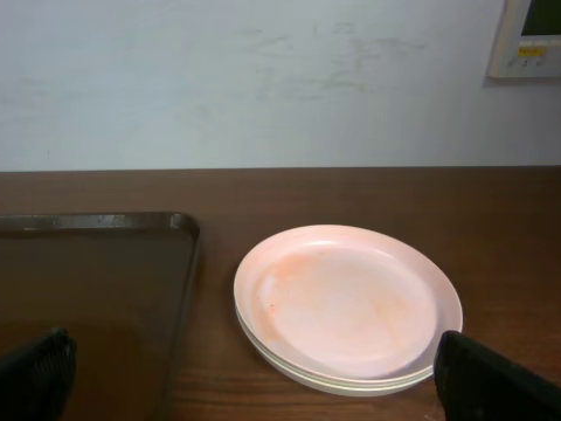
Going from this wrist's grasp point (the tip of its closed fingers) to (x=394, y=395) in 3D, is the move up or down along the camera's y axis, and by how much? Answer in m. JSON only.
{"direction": "down", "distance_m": 0.097}

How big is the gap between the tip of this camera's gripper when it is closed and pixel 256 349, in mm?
229

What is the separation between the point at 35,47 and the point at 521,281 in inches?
26.61

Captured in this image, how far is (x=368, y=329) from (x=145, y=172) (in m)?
0.450

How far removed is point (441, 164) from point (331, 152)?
0.185 metres

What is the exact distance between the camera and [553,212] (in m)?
0.512

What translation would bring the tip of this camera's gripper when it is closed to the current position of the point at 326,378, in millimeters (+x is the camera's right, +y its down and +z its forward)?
(39, 84, 176)

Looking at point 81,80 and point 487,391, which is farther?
point 81,80

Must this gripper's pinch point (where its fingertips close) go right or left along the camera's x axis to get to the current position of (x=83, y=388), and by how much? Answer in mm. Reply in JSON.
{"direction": "left", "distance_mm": 140}

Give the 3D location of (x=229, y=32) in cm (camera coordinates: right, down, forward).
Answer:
(-7.2, -25.1, 52.8)

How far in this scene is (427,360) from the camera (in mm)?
296

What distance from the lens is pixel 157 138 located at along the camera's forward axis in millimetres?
594

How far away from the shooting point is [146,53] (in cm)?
53.2

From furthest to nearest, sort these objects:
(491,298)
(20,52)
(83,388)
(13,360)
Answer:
(20,52) > (491,298) > (83,388) > (13,360)

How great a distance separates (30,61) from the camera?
525 mm

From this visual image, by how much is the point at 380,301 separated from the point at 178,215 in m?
0.255

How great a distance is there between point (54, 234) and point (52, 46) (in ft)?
0.906

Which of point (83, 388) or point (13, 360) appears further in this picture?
point (83, 388)

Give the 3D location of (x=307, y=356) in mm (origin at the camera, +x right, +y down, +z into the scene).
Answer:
(21, 114, 299)

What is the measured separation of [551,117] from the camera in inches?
24.27

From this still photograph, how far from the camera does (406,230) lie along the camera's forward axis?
47.1 centimetres

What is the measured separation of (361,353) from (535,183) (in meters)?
0.458

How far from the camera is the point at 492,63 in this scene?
57.1 cm

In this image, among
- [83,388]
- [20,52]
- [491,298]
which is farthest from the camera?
[20,52]

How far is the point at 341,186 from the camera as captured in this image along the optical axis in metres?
0.584

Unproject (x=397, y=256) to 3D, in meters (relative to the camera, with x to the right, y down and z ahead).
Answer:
(0.118, 0.047, 0.393)

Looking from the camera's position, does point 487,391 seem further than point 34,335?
No
